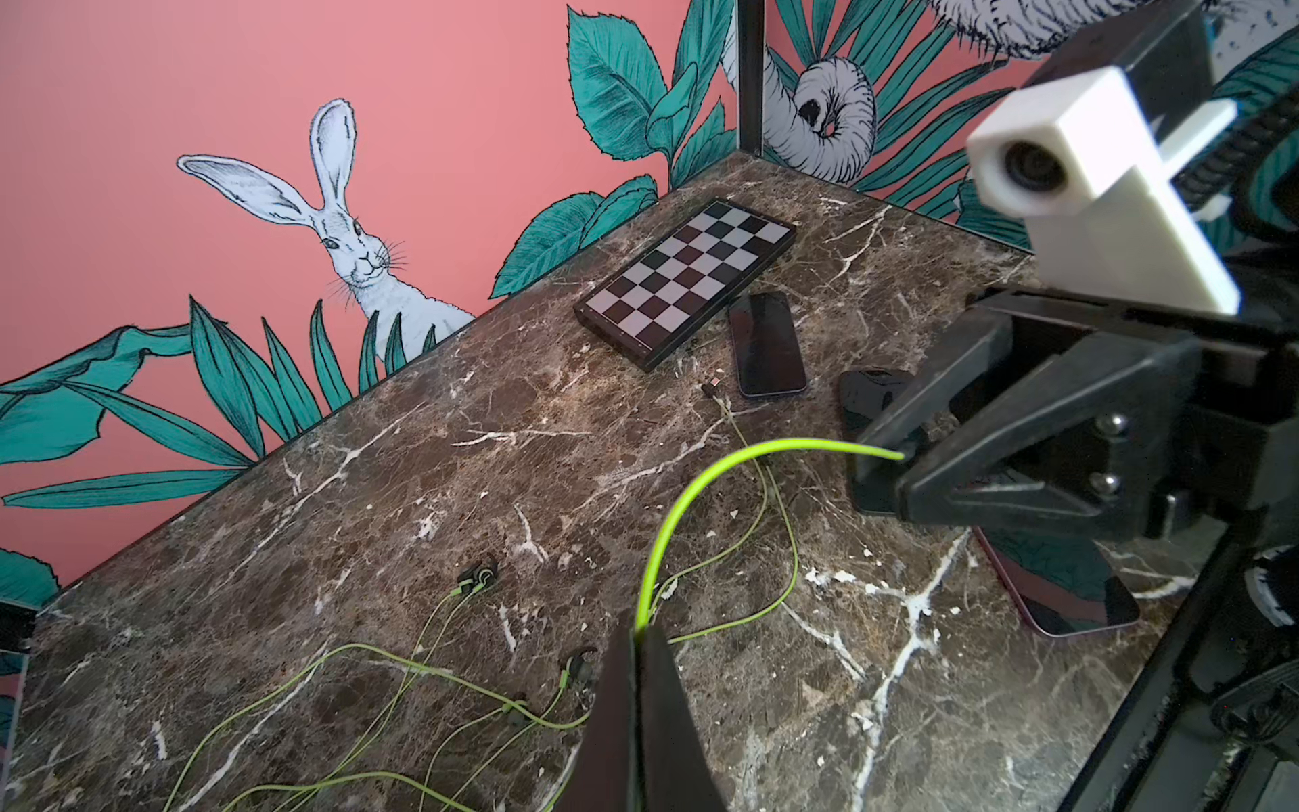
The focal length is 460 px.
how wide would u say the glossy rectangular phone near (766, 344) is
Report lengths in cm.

Somewhere near 7.2 cm.

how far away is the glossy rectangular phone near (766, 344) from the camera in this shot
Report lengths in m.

I'd estimate 0.523 m.

